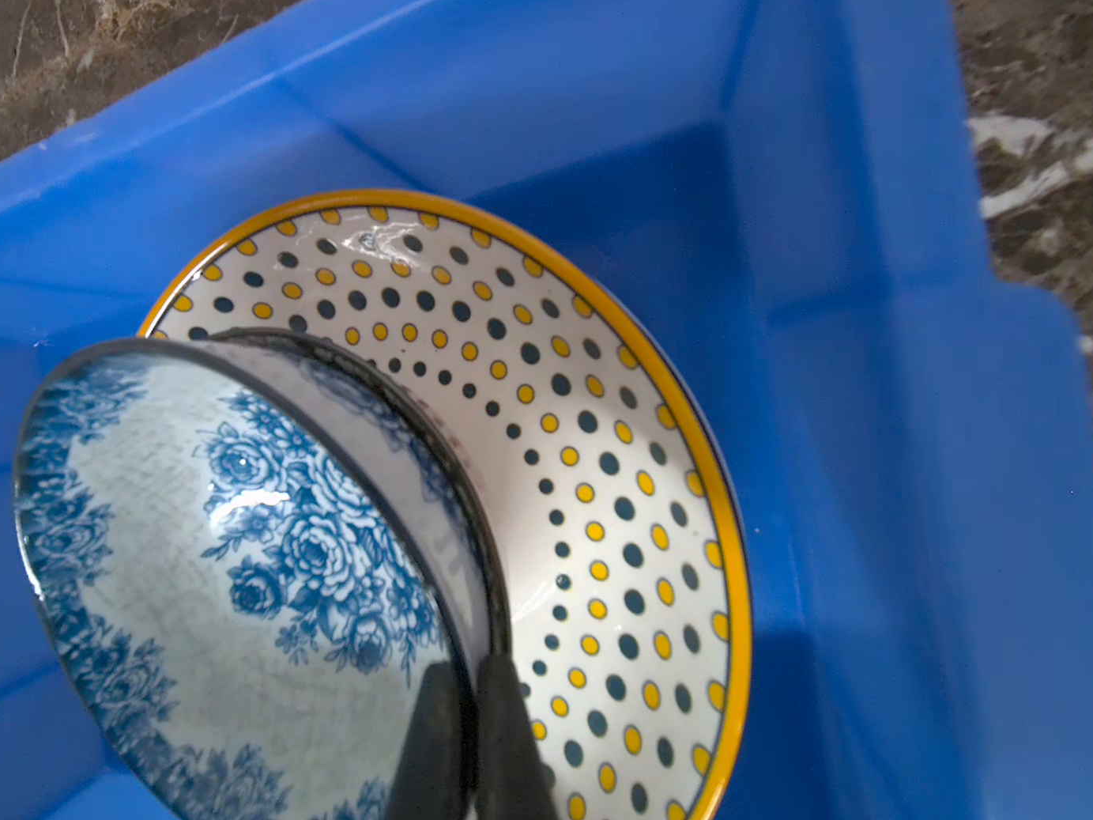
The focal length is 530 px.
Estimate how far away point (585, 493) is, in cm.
15.2
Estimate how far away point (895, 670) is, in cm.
9.7
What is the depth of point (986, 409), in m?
0.072
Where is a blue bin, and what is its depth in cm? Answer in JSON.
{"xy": [685, 88], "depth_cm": 14.4}
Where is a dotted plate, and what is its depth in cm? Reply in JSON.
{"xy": [559, 402], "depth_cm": 14.9}
